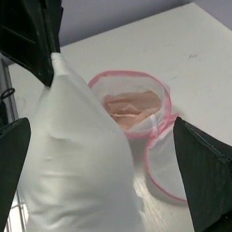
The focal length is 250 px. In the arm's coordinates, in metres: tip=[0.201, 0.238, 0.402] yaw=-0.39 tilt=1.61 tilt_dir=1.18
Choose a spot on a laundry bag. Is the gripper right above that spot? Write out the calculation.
Laundry bag: at (162, 95)
Where the gripper would land: (113, 174)
Gap right in the image ≈ 0.080 m
Gap up in the image ≈ 0.270 m
Image right, in the arm's axes = (cos(yaw), sin(yaw)) = (cos(-0.39), sin(-0.39)) = (0.925, -0.380)
Image up, in the arm's axes = (-sin(yaw), cos(yaw)) = (0.380, 0.925)
Move = gap right × image right + gap up × image up = 0.080 × (0.925, -0.380) + 0.270 × (0.380, 0.925) = (0.177, 0.219) m
Goal = tip + move = (0.201, 0.238) + (0.177, 0.219) = (0.378, 0.457) m
Distance to move = √(0.177² + 0.219²) = 0.282 m
Lined up (within 0.02 m)? 0.282 ≥ 0.02, so no
